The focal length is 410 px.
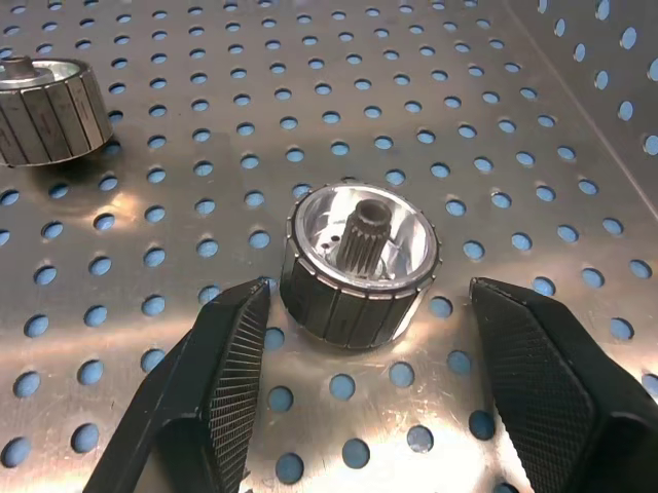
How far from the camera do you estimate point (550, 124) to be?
150 mm

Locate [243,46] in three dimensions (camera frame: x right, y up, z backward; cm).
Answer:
(-3.4, 8.5, -17.2)

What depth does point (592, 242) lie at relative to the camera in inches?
4.82

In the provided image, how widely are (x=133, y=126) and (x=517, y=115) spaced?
5.60 inches

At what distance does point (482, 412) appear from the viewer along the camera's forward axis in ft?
0.32

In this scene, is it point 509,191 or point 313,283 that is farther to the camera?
point 509,191

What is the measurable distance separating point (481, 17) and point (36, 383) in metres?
0.21

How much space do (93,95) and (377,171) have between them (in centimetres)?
9.1

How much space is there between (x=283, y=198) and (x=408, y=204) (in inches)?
1.83

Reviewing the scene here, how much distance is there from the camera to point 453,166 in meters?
0.14

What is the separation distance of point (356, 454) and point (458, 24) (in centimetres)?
17.9

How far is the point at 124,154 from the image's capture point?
139mm

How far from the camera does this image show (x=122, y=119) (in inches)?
5.82

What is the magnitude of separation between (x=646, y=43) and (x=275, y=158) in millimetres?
124

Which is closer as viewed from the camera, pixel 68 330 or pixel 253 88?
pixel 68 330

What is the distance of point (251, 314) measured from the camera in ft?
0.30

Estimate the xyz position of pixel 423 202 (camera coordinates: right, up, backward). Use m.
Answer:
(0.032, 0.014, -0.131)

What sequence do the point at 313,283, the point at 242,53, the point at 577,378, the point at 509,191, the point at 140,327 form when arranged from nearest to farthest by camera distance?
the point at 577,378 < the point at 313,283 < the point at 140,327 < the point at 509,191 < the point at 242,53

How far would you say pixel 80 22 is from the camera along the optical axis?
0.18 metres

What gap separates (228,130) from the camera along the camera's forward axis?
14.6 centimetres

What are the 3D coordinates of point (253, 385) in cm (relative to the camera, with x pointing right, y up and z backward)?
(-1.6, -3.1, -9.0)

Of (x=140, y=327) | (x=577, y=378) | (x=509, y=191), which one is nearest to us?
(x=577, y=378)
